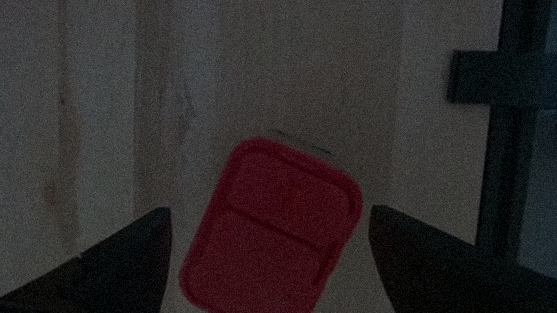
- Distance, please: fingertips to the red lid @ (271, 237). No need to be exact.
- about 2cm
